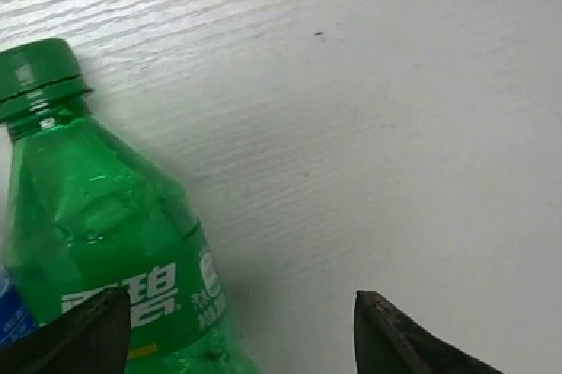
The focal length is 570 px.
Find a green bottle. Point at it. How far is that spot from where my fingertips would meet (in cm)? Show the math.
Where the fingertips would meet: at (239, 302), depth ~ 14.9 cm
Green bottle: at (98, 221), depth ~ 16.6 cm
Ahead = object depth - fingertip depth = 16.6 - 14.9 = 1.7 cm
Right of the fingertips ~ -4.2 cm
Down from the fingertips ~ -2.2 cm
Straight-line distance = sqrt(ahead**2 + right**2 + down**2) = sqrt(1.7**2 + (-4.2)**2 + (-2.2)**2) = 5.0 cm
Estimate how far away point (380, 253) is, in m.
0.244
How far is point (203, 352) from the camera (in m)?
0.183
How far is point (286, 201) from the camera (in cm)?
22.9
